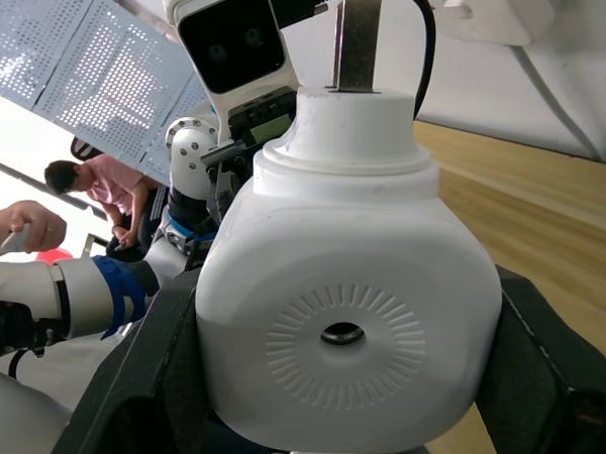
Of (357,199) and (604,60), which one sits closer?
(357,199)

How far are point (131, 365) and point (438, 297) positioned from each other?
0.052 m

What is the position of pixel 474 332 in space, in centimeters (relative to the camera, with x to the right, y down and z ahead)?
(3.1, 1.9, 7.2)

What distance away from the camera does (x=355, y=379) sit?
0.078 meters

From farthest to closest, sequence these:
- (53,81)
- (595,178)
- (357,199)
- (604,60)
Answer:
(53,81), (595,178), (604,60), (357,199)

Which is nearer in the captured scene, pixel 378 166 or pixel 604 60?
pixel 378 166

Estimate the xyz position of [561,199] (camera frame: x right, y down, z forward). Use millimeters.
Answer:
(225, -24, 342)

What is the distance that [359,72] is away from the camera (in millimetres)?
74

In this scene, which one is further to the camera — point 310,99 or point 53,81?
point 53,81

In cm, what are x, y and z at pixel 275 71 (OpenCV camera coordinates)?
(-1.4, -7.9, 19.8)

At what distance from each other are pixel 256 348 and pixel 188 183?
0.262 meters

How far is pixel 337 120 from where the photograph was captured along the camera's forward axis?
68 mm

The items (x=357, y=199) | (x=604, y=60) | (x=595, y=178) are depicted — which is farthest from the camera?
(x=595, y=178)

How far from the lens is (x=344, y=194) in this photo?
6.8 cm

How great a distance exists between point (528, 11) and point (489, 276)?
24.0 cm

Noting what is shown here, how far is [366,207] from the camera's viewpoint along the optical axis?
68 mm

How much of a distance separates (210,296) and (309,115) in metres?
0.037

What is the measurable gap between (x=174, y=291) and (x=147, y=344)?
17mm

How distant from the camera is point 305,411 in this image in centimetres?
8.0

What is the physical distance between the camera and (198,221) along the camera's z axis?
0.335 m

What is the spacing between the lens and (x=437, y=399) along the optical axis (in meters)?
0.078

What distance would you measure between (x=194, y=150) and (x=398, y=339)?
26.1cm

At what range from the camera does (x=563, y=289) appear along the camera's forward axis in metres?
0.305
